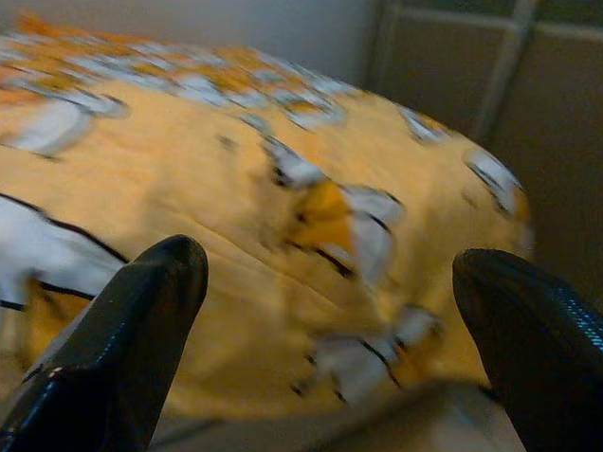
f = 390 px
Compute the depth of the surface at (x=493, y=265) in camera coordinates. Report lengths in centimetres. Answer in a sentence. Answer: Seen from the camera, the surface at (x=493, y=265) lies at a depth of 8.7 cm.
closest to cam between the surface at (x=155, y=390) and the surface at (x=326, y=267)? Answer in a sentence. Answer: Of the surface at (x=155, y=390) and the surface at (x=326, y=267), the one in front from the camera's view is the surface at (x=155, y=390).
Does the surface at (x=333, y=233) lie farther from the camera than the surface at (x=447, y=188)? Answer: no
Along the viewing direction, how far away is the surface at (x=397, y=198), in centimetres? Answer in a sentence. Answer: The surface at (x=397, y=198) has a depth from the camera of 54.4 cm.
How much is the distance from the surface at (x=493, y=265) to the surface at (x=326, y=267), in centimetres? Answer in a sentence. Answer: The distance separating the surface at (x=493, y=265) and the surface at (x=326, y=267) is roughly 35.9 cm.
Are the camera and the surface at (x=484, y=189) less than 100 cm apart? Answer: yes
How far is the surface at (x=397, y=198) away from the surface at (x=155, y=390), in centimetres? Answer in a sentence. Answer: The segment joining the surface at (x=397, y=198) and the surface at (x=155, y=390) has a length of 50.3 cm.
